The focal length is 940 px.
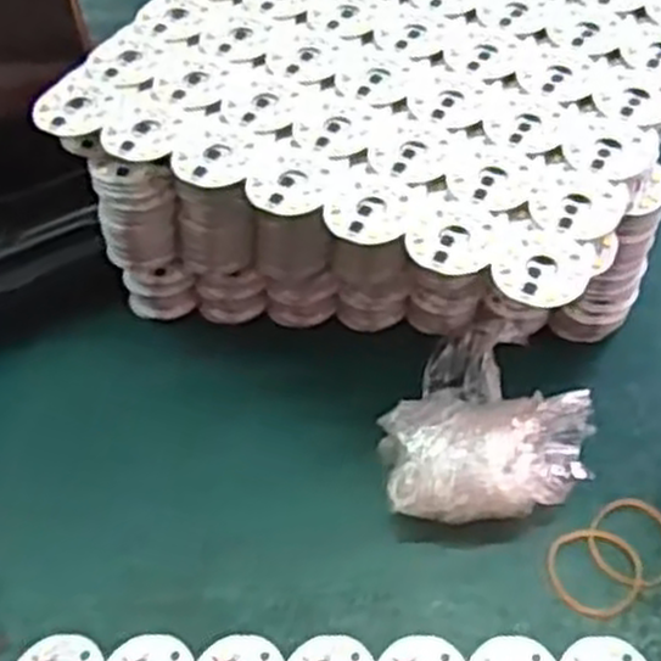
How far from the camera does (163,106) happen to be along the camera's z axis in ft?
1.165

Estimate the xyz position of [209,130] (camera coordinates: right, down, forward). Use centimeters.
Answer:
(-4.2, -7.2, 34.5)

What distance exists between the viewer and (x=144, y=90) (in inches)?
14.28

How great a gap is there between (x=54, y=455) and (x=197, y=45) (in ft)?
0.559

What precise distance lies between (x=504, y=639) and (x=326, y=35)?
236mm

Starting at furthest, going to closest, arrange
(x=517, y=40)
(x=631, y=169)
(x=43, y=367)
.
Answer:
(x=43, y=367) > (x=517, y=40) > (x=631, y=169)

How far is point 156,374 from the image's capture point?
16.24 inches

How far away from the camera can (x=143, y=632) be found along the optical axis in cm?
34.0

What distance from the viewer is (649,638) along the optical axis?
312 mm

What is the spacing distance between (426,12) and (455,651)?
245 mm

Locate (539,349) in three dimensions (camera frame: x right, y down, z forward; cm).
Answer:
(8.8, 0.8, 38.4)

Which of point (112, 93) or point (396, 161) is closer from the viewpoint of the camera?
point (396, 161)

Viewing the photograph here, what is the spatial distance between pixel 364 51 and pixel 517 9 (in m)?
0.066

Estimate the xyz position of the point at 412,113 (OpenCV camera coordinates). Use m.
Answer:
(0.030, -0.079, 0.341)

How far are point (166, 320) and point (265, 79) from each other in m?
0.120

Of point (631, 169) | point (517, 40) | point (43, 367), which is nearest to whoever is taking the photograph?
point (631, 169)

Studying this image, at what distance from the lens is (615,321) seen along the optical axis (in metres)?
0.373

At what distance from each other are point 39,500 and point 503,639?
18.2cm

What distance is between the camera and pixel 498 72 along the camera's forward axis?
351 millimetres

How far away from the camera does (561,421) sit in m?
0.345

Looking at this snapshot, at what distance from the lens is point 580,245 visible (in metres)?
0.297
